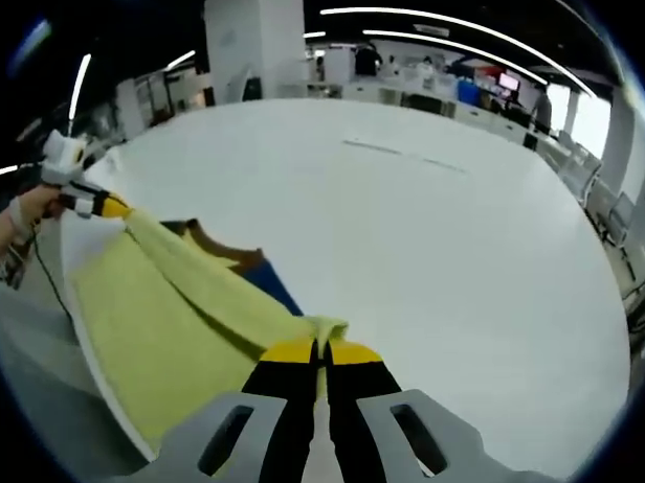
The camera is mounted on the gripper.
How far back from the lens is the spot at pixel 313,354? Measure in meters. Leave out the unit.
0.091

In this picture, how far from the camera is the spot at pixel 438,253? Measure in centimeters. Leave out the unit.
21.0

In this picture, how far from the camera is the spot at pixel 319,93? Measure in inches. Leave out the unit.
108.0

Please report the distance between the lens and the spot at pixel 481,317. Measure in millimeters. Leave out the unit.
152

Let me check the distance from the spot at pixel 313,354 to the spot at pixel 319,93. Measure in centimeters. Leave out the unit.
346.4

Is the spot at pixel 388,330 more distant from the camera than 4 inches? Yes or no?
Yes.

